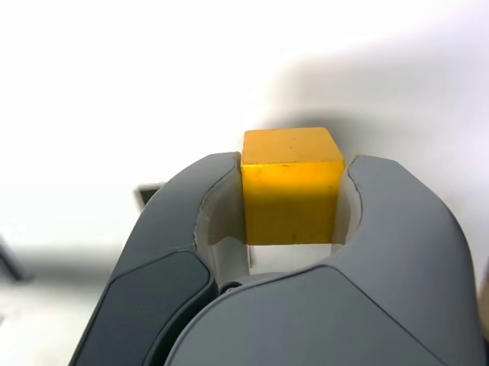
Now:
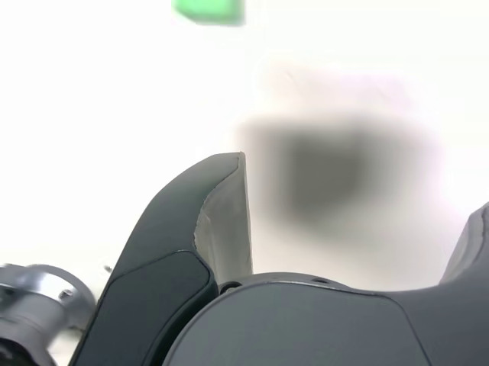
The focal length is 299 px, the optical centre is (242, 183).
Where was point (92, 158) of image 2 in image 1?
out of view
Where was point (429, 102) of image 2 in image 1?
out of view
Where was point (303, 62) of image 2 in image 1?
out of view
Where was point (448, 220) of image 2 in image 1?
out of view
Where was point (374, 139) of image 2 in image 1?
out of view
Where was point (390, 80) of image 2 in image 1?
out of view
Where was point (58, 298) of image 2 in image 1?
out of view
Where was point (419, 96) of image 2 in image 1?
out of view
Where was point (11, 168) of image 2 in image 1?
out of view
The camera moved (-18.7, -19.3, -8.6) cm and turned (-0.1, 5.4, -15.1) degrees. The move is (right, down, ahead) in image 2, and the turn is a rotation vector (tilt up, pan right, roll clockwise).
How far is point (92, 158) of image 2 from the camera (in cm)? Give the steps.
Match in image 1: out of view, so can't triangulate
Depth by eye ≈ 28.1 cm
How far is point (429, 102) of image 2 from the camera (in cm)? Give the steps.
Match in image 1: out of view, so can't triangulate
Depth by eye ≈ 22.5 cm
